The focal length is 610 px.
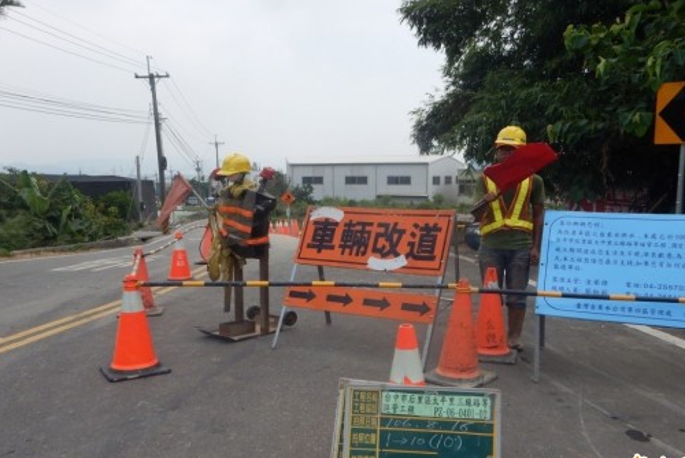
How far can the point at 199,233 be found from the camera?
34.8m

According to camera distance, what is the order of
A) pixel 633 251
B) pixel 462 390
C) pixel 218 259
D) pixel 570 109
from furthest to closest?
pixel 570 109
pixel 218 259
pixel 633 251
pixel 462 390

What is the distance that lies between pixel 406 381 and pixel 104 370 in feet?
9.43

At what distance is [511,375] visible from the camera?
5185 mm

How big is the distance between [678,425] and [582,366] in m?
1.36

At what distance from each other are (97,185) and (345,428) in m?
41.3

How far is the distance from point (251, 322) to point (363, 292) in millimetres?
1432

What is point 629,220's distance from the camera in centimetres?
494

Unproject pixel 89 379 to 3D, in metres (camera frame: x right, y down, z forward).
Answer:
(-2.13, 1.26, 5.15)

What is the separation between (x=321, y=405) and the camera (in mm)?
4448

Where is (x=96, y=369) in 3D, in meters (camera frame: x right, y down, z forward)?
(-2.18, 1.24, 5.40)

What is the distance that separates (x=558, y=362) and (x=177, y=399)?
3.36 metres

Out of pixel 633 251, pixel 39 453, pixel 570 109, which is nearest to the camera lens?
pixel 39 453

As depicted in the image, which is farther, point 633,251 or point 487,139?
point 487,139

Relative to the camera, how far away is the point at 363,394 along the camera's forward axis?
127 inches

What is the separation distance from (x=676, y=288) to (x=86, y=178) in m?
48.4

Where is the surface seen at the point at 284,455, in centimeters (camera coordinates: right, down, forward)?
(-35, 135, 364)

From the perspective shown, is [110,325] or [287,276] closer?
[110,325]

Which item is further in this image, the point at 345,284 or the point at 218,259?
the point at 218,259

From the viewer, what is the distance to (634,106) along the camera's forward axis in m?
8.23

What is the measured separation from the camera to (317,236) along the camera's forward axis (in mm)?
6141

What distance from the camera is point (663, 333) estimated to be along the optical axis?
6666 mm

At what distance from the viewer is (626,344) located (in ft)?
20.4
